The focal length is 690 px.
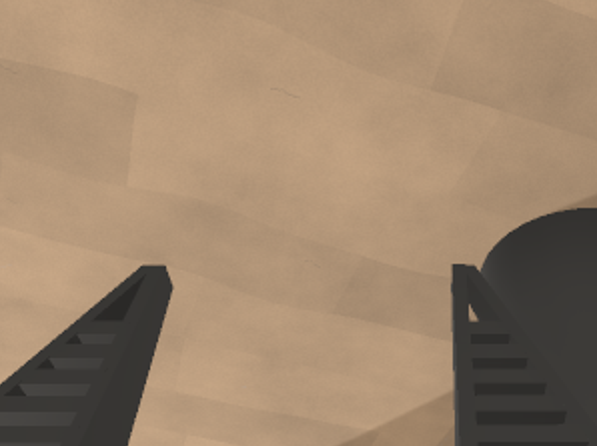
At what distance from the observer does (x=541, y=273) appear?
21.6 cm

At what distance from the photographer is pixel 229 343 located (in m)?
0.307

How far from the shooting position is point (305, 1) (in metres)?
0.192

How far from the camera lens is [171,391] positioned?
33.7 centimetres

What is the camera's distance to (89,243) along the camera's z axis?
0.903 ft

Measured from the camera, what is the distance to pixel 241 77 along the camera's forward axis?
213 mm

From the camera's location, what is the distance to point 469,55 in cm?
19.4
